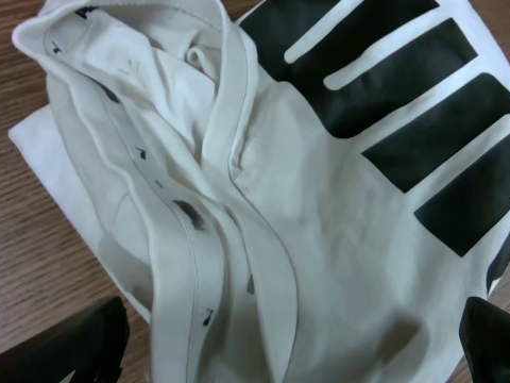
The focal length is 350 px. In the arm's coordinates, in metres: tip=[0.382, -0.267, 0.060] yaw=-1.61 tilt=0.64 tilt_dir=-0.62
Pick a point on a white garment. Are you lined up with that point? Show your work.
White garment: pixel (243, 180)
Going straight down, the gripper lands at: (235, 273)
Gap right in the image ≈ -0.006 m (as if seen from straight overhead; perspective puts the point's pixel right of the landing spot)
Gap up in the image ≈ 0.041 m
Image right, in the arm's axes = (cos(yaw), sin(yaw)) = (cos(-1.61), sin(-1.61)) = (-0.039, -0.999)
Image up, in the arm's axes = (-sin(yaw), cos(yaw)) = (0.999, -0.039)
Move = gap right * image right + gap up * image up = -0.006 * (-0.039, -0.999) + 0.041 * (0.999, -0.039) = (0.041, 0.004) m
Goal = tip + move = (0.382, -0.267) + (0.041, 0.004) = (0.423, -0.263) m
Length of the move = sqrt(0.041^2 + 0.004^2) = 0.041 m
Lined up (within 0.02 m)? 0.041 >= 0.02, so no
